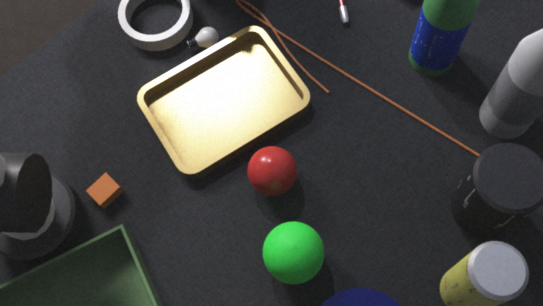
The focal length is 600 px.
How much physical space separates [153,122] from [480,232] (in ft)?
1.306

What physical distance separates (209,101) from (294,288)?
0.830 feet

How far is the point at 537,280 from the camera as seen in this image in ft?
2.143

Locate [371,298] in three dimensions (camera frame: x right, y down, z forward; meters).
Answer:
(0.106, 0.154, 0.634)

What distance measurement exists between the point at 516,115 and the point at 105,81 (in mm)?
500

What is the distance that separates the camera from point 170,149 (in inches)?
28.13

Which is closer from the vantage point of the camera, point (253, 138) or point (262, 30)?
point (253, 138)

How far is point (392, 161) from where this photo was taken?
2.336 ft

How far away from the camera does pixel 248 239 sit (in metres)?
0.690

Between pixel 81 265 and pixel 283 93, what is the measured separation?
0.315 metres

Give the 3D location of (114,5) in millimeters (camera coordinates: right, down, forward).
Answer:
(-214, -201, 817)

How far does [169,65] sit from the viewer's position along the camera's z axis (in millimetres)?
778

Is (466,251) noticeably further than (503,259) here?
Yes

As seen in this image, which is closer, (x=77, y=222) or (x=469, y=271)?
(x=469, y=271)

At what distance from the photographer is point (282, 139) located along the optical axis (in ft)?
2.400

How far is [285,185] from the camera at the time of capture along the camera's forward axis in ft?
2.195

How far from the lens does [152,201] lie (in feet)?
2.341
